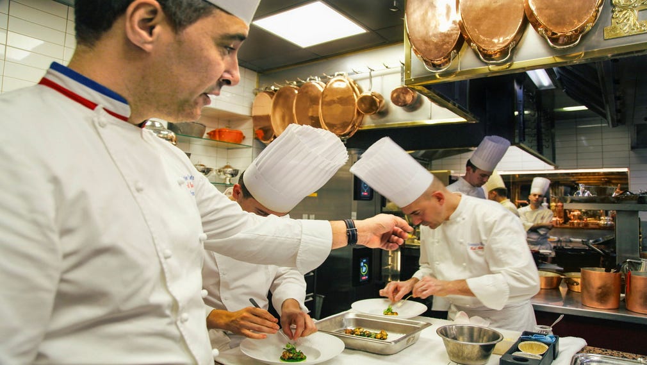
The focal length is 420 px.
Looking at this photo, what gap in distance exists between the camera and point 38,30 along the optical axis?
3312 millimetres

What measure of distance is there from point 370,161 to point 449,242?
709 millimetres

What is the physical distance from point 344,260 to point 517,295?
6.87ft

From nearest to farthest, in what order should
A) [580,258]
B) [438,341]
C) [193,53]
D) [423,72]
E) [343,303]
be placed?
[193,53], [438,341], [423,72], [343,303], [580,258]

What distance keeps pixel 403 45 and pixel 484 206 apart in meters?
2.33

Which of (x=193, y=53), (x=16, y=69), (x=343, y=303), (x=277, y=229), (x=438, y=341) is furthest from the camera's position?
(x=343, y=303)

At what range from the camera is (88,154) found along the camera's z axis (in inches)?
31.8

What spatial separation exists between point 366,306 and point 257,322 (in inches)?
39.3

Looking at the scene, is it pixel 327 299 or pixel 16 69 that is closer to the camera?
pixel 16 69

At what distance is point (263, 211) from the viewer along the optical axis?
2.14 meters

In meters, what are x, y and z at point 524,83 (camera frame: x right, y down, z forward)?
(2.20, -1.08, 4.64)

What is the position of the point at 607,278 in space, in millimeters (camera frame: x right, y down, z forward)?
(1839, 618, 2750)

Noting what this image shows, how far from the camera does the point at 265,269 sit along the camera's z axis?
2.07 meters

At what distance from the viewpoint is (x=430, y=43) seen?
2.29 meters

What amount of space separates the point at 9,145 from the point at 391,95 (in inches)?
151

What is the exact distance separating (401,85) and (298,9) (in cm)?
122

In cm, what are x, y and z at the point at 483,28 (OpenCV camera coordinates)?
(81, -78, 215)

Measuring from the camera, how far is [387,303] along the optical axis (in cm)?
241

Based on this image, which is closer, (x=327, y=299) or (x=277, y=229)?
(x=277, y=229)

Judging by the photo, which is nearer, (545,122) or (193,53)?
(193,53)

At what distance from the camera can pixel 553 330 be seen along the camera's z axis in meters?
2.93

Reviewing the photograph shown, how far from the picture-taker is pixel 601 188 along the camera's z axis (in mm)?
3268

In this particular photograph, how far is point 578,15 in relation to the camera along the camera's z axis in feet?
6.31
